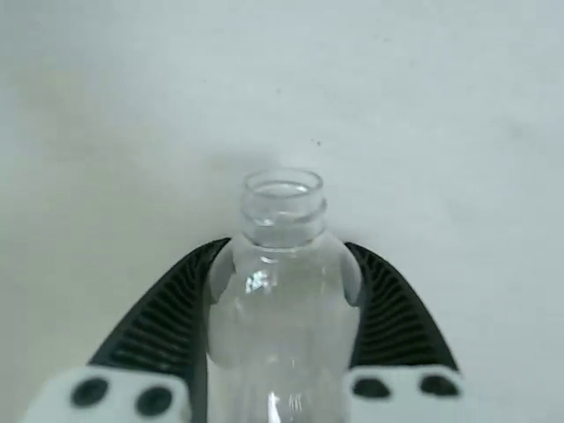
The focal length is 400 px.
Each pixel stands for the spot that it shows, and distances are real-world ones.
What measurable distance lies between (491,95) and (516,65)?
1.1cm

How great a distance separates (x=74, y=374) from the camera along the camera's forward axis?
3.03 inches

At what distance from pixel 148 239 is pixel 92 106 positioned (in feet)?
0.159

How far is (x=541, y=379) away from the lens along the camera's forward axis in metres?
0.160

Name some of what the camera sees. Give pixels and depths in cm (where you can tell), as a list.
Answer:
- worktop (441, 88): 12.2 cm
- open bottle (282, 294)

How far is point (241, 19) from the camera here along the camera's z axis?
116mm

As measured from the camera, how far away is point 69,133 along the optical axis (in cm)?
13.2

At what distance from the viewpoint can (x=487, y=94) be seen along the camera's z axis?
12.2 centimetres

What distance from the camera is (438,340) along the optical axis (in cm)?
9.1

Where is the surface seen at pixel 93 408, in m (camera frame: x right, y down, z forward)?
(-0.035, 0.035, 0.071)

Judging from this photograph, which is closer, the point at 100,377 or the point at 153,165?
the point at 100,377

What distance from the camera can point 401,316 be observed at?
0.099 m

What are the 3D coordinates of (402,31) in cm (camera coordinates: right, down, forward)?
(3.2, -5.3, 11.7)

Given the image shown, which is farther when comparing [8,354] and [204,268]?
[8,354]

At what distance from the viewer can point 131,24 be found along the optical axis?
0.392 ft

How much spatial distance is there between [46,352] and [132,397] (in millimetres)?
120

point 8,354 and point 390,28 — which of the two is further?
point 8,354

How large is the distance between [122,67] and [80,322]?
101mm
